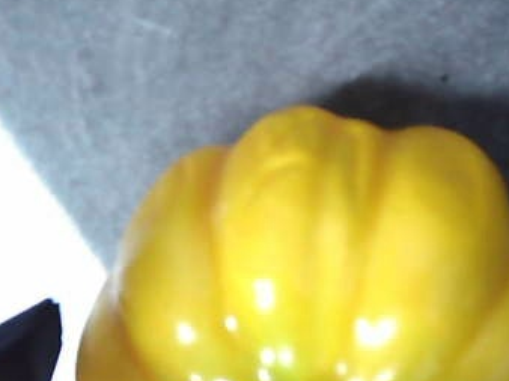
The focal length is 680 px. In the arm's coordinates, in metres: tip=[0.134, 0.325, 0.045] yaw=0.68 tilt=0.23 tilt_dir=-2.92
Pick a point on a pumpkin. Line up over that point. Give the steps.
Pumpkin: pixel (330, 324)
Going straight down, the gripper lands at: (317, 319)
Error right in the picture ≈ 0.007 m
Error up in the picture ≈ 0.016 m
Picture right, in the arm's axes = (cos(yaw), sin(yaw)) = (cos(0.68), sin(0.68)) = (0.778, 0.629)
Picture up, in the arm's axes = (-sin(yaw), cos(yaw)) = (-0.629, 0.778)
Move = error right × picture right + error up × picture up = 0.007 × (0.778, 0.629) + 0.016 × (-0.629, 0.778) = (-0.005, 0.017) m
Goal = tip + move = (0.134, 0.325) + (-0.005, 0.017) = (0.129, 0.342) m
Length of the move = √((-0.005)² + 0.017²) = 0.018 m
Already lined up (within 0.02 m)? 0.018 < 0.02, so yes
